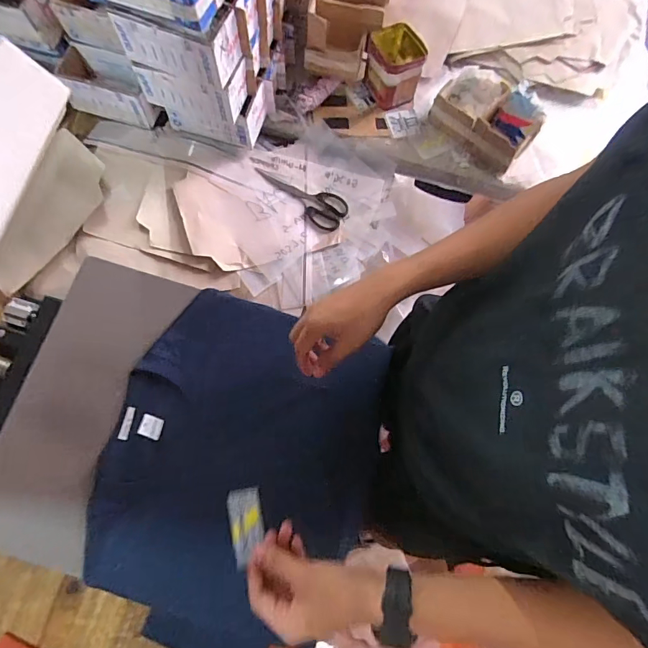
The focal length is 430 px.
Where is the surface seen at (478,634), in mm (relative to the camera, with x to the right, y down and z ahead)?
(126, 253, 354)

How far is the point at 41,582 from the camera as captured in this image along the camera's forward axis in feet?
2.024

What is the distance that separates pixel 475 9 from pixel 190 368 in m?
0.886

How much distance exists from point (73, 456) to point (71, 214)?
404 mm

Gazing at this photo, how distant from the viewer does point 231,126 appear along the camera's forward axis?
72.4cm

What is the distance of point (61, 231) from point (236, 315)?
36.8 centimetres

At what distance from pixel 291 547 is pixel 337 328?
0.230 meters

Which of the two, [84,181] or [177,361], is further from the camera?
[84,181]

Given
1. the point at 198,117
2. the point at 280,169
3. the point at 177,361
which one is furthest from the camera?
the point at 280,169

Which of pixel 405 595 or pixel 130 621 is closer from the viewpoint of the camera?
pixel 405 595

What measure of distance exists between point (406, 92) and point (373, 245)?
0.967 feet

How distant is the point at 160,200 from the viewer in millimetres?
746

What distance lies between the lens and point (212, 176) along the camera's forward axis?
0.764m

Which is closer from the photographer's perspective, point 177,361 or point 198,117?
point 177,361

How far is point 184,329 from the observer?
0.587 meters

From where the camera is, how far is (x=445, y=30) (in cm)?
87.6

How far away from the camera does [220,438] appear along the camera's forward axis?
58.5 cm

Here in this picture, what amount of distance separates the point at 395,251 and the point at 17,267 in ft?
2.906

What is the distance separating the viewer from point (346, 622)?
376 mm

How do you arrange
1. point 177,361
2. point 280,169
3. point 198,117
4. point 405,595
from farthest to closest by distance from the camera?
1. point 280,169
2. point 198,117
3. point 177,361
4. point 405,595

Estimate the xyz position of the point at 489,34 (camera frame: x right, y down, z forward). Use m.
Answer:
(0.329, -0.574, 0.861)

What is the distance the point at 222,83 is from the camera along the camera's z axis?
624 mm

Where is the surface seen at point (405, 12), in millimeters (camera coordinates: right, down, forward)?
(167, -641, 892)
